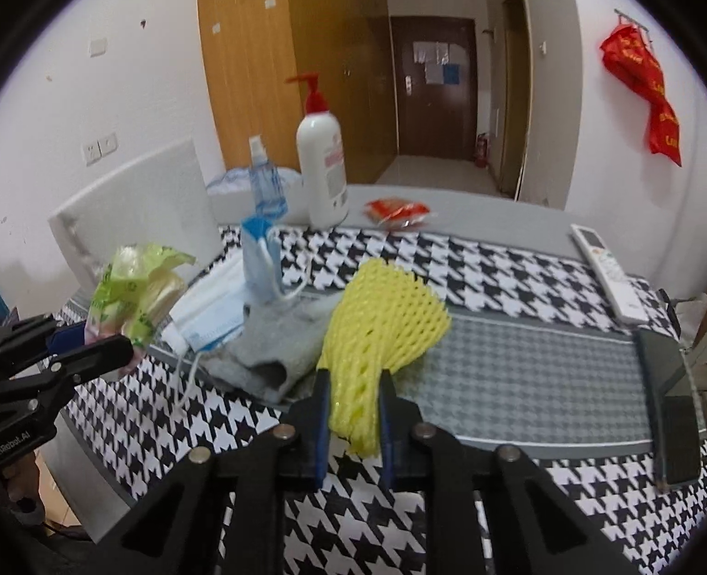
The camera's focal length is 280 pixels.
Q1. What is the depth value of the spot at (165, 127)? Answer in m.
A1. 0.994 meters.

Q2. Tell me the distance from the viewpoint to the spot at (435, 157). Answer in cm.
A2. 335.2 centimeters.

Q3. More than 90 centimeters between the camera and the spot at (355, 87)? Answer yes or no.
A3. Yes.

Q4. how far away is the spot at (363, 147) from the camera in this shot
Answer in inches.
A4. 84.7 inches.

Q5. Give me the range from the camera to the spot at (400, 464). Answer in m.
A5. 0.066 meters.

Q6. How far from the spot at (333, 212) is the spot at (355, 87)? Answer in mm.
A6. 2008 millimeters.

